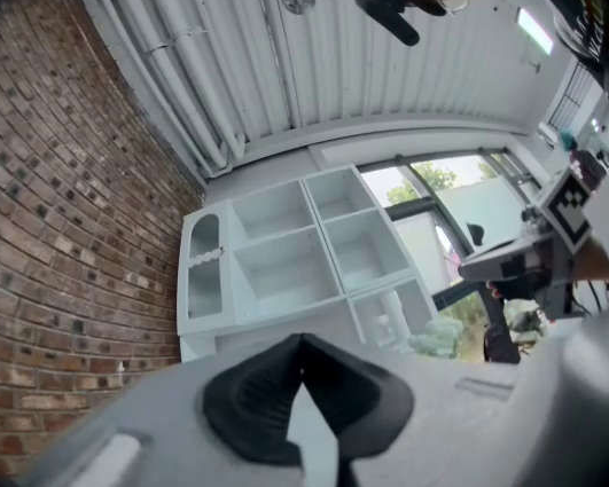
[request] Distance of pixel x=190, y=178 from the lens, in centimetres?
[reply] 114.8
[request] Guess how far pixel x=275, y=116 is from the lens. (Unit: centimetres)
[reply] 132.7
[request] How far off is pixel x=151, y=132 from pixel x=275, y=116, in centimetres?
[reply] 100.0
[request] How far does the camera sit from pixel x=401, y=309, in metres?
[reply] 0.744
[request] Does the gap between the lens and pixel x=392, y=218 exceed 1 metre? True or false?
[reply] True.
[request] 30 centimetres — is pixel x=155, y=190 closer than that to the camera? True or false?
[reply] False.
